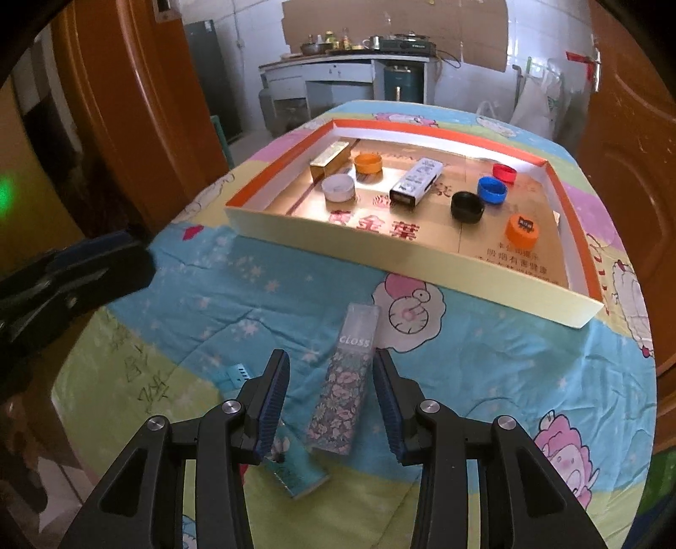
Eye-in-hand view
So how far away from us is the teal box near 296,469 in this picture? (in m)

0.100 m from the camera.

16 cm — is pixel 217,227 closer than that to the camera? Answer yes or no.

No

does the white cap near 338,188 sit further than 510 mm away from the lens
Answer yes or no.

No

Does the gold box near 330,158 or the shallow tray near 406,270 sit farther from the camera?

The gold box.

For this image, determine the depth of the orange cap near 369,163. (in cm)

Close to 24.4 cm.

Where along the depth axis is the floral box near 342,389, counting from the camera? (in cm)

Somewhere near 11.5 cm.

